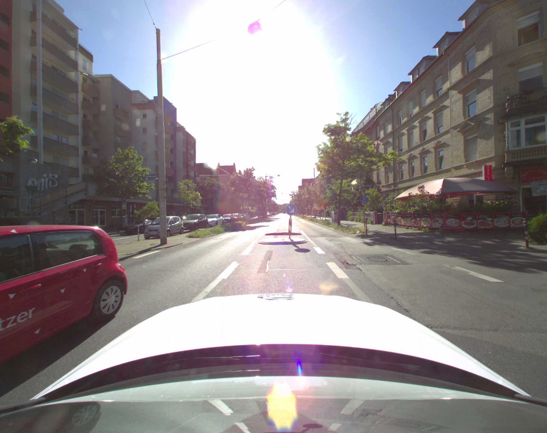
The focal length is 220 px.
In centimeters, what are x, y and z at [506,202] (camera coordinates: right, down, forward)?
(1628, -101, 1556)

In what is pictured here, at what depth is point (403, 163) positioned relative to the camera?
1126 inches

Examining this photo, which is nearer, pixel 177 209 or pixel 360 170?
pixel 360 170

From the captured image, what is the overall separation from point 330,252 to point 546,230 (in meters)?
9.11

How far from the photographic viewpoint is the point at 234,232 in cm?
2008

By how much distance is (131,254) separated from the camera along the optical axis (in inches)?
154

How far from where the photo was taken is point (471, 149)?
1821 centimetres

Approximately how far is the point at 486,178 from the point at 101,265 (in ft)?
73.1

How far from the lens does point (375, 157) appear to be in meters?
17.7

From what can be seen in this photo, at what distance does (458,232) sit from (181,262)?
15.2 metres

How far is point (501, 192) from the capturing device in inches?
603

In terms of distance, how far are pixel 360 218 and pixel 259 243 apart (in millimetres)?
19929

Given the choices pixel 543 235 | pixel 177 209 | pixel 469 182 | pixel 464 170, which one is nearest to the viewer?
pixel 543 235

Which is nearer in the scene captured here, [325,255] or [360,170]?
[325,255]

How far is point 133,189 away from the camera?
80.3 ft

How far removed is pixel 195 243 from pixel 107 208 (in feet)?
83.0

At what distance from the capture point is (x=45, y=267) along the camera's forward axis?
8.99 ft

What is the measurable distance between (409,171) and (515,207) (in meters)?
12.8

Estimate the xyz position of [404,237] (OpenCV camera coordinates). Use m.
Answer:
(7.10, 1.14, 12.15)

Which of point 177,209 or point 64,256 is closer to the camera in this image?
point 64,256

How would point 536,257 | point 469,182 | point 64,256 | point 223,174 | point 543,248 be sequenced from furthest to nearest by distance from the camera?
point 223,174 > point 469,182 > point 543,248 > point 536,257 > point 64,256

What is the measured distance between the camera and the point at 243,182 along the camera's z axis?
30.6m

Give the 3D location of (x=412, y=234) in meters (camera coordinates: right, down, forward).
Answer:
(8.28, 1.08, 13.34)
